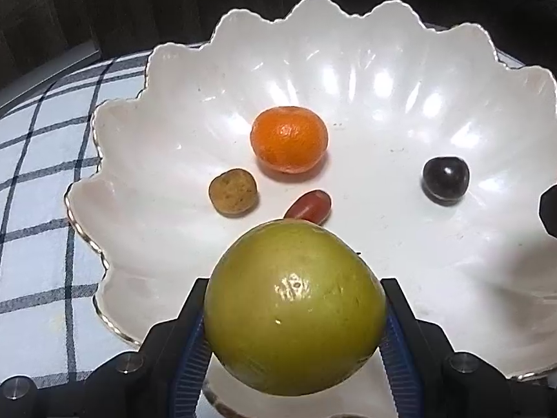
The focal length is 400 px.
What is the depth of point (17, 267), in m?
0.208
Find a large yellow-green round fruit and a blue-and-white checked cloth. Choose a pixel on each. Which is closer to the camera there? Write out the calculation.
Large yellow-green round fruit: at (294, 311), depth ≈ 8.3 cm
Blue-and-white checked cloth: at (4, 282), depth ≈ 20.0 cm
Compare the depths: 8.3 < 20.0
Closer to the camera: large yellow-green round fruit
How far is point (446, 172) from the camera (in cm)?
22.1
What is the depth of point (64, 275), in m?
0.207
